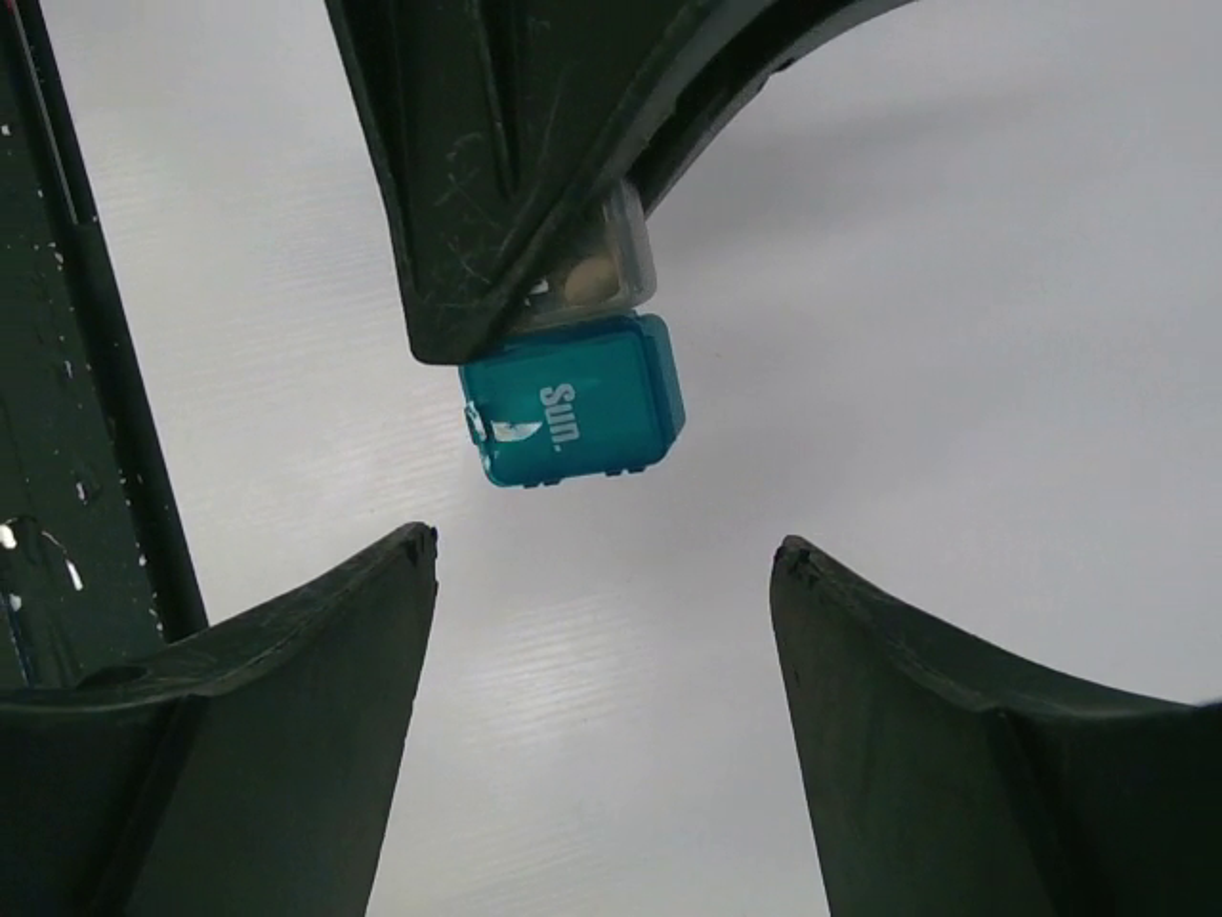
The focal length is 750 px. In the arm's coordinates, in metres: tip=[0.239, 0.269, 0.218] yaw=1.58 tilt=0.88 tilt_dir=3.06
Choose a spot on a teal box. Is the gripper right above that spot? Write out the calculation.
Teal box: pixel (579, 400)
Going straight down, the gripper lands at: (560, 496)
Offset right in the picture ≈ -0.005 m (measured parallel to the ground, though from here the point appears right of the landing spot)
Offset up in the picture ≈ 0.029 m
Picture right, in the arm's axes = (cos(yaw), sin(yaw)) = (cos(1.58), sin(1.58)) = (-0.009, 1.000)
Picture up, in the arm's axes = (-sin(yaw), cos(yaw)) = (-1.000, -0.009)
Move = offset right * picture right + offset up * picture up = -0.005 * (-0.009, 1.000) + 0.029 * (-1.000, -0.009) = (-0.029, -0.005) m
Goal = tip + move = (0.239, 0.269) + (-0.029, -0.005) = (0.210, 0.264) m
Distance to move = sqrt((-0.029)^2 + (-0.005)^2) = 0.029 m
Lined up (within 0.02 m)? 0.029 >= 0.02, so no
